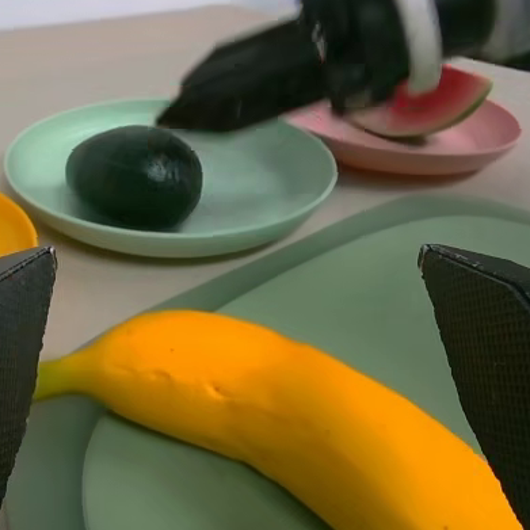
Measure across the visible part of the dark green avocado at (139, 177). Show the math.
Real size ~ 7.0 cm
Endpoints: (65, 168), (201, 185)
Size in pixels = sqrt((201 - 65)**2 + (185 - 168)**2) = 137 px
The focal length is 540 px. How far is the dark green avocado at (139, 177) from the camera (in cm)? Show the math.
Depth = focal length * real size / size in pixels = 540 * 7.0 / 137 = 27.6 cm
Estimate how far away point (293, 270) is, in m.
0.251
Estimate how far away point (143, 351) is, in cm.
16.1
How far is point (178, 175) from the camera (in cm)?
25.9
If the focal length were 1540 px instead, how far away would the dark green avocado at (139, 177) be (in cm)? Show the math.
Depth = focal length * real size / size in pixels = 1540 * 7.0 / 137 = 78.7 cm
